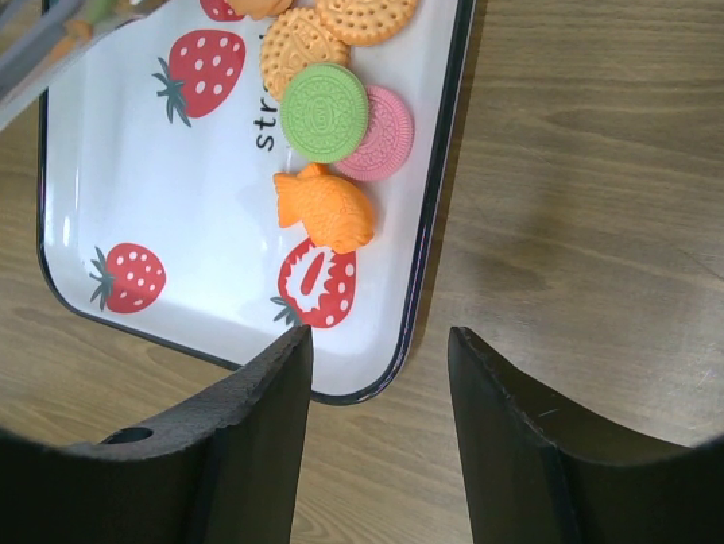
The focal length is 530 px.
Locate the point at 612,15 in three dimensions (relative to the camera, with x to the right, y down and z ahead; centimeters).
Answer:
(10.3, -10.5, 21.5)

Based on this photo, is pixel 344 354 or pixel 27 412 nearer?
pixel 344 354

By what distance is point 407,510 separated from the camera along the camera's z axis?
0.280 metres

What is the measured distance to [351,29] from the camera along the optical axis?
242mm

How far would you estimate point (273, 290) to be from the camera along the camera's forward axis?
0.295 metres

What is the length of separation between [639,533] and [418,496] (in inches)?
9.81

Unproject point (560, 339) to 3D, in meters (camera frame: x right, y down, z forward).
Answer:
(0.091, 0.031, 0.237)

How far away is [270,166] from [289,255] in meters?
0.049

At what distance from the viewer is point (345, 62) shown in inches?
10.04

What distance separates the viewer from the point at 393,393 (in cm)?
27.6

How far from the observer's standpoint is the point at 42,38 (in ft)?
0.701

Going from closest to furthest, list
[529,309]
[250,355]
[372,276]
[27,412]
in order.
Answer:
[529,309] < [372,276] < [250,355] < [27,412]

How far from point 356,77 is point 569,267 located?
5.08 inches

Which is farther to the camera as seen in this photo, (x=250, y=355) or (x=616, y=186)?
(x=250, y=355)

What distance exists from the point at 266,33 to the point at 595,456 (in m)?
0.274

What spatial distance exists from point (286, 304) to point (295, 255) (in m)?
0.028

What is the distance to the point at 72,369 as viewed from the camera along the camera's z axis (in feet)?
1.253

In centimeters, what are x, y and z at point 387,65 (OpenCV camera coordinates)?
(1.2, -9.7, 25.2)

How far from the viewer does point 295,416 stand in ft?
0.412

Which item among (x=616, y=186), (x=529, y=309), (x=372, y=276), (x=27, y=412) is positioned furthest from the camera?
(x=27, y=412)

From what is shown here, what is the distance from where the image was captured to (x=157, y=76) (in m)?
0.314

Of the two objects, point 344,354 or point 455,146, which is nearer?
point 455,146

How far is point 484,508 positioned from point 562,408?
0.099ft
